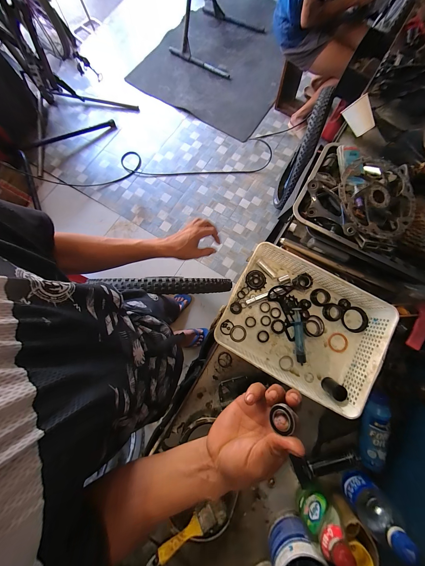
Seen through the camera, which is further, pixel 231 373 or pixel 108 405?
pixel 231 373

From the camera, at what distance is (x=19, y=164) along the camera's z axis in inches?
62.66

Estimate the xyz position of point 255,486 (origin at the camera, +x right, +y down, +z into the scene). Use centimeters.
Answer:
(9.7, 43.8, 48.0)

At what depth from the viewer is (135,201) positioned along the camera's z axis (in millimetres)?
1574

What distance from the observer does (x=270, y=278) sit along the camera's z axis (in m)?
0.525

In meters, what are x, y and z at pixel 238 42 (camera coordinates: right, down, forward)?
(0.235, -2.158, 1.763)

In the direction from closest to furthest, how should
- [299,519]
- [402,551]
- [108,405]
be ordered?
1. [108,405]
2. [402,551]
3. [299,519]

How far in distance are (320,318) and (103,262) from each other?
0.513 metres

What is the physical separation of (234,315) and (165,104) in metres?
2.026

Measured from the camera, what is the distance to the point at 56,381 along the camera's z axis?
0.216 metres

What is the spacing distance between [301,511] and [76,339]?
54.7cm

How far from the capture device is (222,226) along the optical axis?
1.505 meters

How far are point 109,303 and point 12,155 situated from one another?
197.4cm

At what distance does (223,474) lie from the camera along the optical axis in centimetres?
26.1

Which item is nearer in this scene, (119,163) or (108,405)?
(108,405)

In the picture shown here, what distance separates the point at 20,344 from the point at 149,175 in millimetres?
1681

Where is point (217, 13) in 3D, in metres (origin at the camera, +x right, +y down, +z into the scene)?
(0.045, -2.291, 1.666)

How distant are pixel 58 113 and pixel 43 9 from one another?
69.0 cm

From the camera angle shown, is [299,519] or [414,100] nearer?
[299,519]

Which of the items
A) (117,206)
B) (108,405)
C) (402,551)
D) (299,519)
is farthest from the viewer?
(117,206)

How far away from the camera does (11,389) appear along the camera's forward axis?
18.1 centimetres

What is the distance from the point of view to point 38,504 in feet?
0.585

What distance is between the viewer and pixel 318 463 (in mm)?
462
